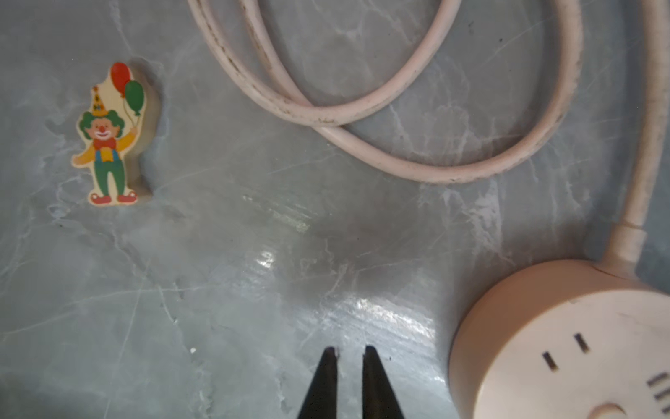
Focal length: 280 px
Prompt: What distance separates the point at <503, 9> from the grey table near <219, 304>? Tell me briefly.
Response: Close to 173 mm.

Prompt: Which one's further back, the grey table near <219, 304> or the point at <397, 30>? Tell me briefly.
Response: Farther: the grey table near <219, 304>

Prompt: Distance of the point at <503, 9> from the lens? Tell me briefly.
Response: It's roughly 107 mm from the lens.

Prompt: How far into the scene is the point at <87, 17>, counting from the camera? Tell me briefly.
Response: Roughly 124 mm from the viewpoint.

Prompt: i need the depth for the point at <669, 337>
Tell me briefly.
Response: Looks like 94 mm.

